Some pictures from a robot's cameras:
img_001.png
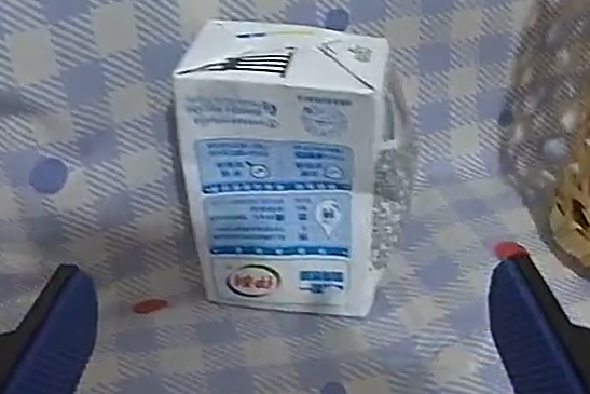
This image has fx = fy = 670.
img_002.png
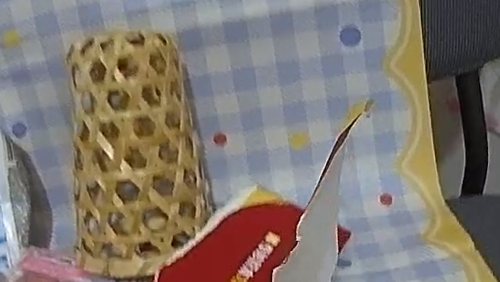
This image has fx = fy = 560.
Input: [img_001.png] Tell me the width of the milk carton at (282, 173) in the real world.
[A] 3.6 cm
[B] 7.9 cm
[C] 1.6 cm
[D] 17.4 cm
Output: B
